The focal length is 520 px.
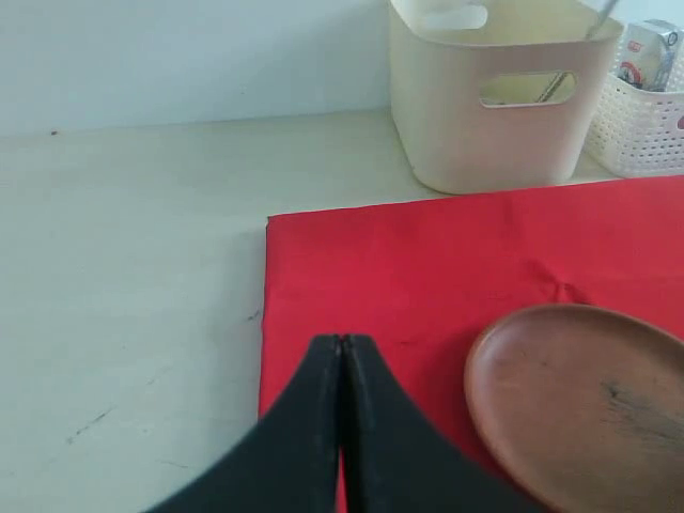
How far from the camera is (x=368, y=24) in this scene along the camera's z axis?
598 millimetres

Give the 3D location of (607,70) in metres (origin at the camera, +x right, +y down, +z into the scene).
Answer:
(0.216, -0.131, 0.428)

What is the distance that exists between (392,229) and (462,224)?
0.184 ft

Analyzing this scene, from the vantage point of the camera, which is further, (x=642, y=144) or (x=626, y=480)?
(x=642, y=144)

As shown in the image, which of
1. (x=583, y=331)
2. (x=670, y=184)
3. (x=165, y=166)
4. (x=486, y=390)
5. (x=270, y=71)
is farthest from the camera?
(x=270, y=71)

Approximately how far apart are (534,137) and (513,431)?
268 mm

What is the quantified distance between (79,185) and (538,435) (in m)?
0.462

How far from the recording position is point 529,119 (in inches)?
17.20

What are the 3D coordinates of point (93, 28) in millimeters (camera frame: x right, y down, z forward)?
(-263, -218, 566)

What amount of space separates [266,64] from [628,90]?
0.375 meters

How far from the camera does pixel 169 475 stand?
0.268m

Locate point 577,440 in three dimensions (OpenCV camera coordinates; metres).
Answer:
(0.117, 0.103, 0.262)

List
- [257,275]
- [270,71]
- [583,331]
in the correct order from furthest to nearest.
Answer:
[270,71]
[257,275]
[583,331]

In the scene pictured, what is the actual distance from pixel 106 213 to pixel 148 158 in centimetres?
10.7

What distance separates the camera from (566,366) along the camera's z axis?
298 millimetres

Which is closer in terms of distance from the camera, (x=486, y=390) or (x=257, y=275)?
(x=486, y=390)

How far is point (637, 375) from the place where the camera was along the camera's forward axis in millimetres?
290

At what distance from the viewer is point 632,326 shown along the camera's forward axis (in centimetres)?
30.4

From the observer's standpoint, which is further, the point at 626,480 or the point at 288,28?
the point at 288,28

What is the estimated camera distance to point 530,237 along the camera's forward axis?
1.335 ft

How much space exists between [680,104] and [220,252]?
415mm

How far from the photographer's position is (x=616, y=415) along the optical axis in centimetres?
27.3

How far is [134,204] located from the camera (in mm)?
490
